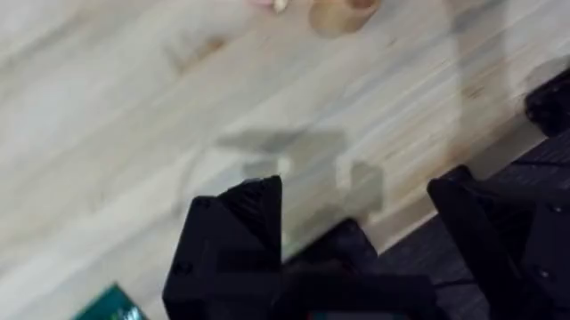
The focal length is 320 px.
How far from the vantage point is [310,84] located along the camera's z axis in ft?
1.469

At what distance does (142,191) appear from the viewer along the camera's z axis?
44.1 centimetres

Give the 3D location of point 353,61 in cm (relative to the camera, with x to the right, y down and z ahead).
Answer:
(9.8, -14.1, 45.0)

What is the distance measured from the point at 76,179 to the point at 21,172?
0.231 feet

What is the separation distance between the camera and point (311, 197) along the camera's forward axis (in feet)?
1.492

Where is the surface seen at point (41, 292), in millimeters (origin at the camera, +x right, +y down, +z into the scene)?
(-326, 176, 438)

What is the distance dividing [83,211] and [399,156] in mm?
442

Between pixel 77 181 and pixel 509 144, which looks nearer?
pixel 77 181

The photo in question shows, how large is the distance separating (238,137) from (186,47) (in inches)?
5.45

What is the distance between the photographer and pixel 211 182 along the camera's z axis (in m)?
0.446

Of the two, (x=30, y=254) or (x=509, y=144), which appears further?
(x=509, y=144)

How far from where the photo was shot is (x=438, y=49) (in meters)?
0.456

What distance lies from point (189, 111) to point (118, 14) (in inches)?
6.14

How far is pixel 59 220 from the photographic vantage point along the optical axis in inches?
17.17

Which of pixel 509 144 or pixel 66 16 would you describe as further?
pixel 509 144

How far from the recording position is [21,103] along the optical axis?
428mm

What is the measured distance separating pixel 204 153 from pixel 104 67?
17.4cm

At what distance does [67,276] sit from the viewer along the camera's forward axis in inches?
17.30

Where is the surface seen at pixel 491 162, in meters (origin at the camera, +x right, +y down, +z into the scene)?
(0.301, -0.001, 0.468)

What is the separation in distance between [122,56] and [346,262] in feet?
1.335

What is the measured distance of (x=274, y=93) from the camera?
44.6cm
